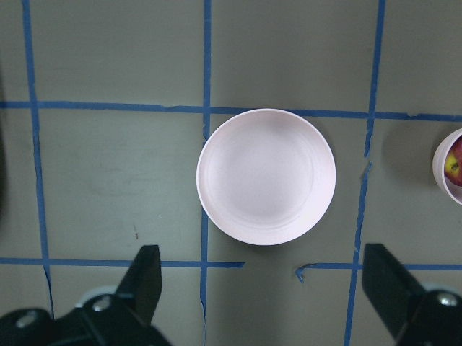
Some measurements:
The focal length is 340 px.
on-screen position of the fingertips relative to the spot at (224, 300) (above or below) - above
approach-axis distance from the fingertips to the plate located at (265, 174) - 13 inches
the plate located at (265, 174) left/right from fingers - 1 inch right
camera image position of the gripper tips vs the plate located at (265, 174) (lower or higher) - lower
